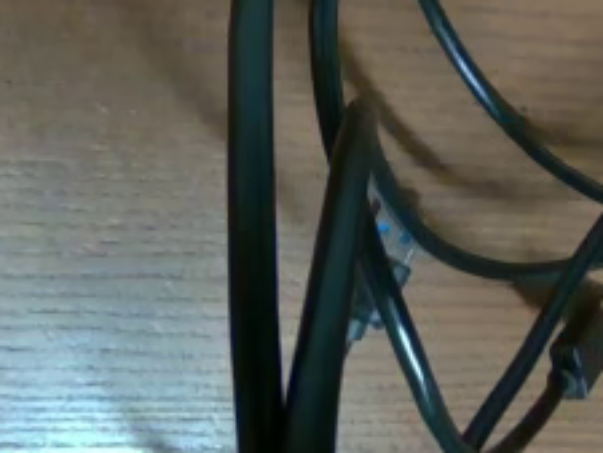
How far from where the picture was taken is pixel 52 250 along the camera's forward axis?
0.203 metres

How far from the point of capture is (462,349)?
0.779 ft

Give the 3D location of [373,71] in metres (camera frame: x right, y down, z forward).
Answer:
(0.018, -0.039, 0.217)

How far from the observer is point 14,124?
196mm

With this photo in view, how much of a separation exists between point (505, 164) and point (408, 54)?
0.040 m

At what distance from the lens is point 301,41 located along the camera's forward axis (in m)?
0.211

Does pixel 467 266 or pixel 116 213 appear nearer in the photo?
pixel 116 213

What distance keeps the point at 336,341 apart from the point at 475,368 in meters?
0.158

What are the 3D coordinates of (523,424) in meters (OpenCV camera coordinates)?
(0.062, 0.056, 0.247)

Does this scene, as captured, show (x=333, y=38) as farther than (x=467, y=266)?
No

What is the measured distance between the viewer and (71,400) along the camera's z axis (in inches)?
8.28

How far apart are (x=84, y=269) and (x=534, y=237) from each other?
11.9 cm

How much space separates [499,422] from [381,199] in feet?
0.244

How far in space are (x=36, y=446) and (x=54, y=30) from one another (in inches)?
3.90

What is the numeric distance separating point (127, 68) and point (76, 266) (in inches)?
1.89

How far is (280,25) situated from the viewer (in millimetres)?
208

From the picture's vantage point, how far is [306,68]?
0.697 ft

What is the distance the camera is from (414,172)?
0.225 meters

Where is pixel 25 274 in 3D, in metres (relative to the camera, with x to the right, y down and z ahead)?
(-0.065, 0.011, 0.202)

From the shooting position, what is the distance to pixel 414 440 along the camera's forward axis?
0.238 metres
